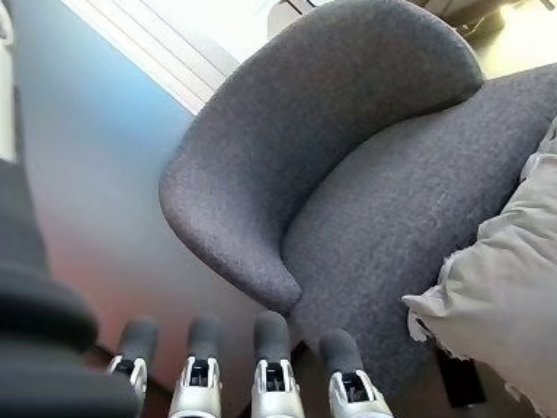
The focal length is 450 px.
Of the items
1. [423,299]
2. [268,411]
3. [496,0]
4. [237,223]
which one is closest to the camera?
[268,411]

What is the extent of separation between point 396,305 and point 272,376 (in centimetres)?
64.3

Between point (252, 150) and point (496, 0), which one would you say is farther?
point (496, 0)

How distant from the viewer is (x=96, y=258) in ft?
4.351

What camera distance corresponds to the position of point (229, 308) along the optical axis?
1468mm

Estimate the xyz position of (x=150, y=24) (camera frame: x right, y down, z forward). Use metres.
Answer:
(-0.594, -0.845, 2.090)

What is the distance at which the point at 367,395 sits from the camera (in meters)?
0.125

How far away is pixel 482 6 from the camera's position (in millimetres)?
1935

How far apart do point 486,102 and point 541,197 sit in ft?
0.863

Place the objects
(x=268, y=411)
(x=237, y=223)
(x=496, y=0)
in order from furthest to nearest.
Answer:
1. (x=496, y=0)
2. (x=237, y=223)
3. (x=268, y=411)

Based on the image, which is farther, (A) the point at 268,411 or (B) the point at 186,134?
(B) the point at 186,134

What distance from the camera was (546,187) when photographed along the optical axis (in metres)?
0.710

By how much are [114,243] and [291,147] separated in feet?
1.985

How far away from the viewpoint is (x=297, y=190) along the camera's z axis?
129.7cm

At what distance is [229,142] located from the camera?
1.278 metres

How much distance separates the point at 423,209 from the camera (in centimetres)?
79.8

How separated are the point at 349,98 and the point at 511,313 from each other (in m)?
0.700

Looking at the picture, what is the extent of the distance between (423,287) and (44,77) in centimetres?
111.3

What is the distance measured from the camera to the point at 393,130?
1145mm

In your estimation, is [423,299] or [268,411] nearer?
[268,411]

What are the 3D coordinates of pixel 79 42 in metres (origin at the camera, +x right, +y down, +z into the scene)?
(-0.561, -0.464, 1.251)

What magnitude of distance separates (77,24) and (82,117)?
251mm

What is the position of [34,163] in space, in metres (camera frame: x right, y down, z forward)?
(-0.700, -0.129, 1.241)
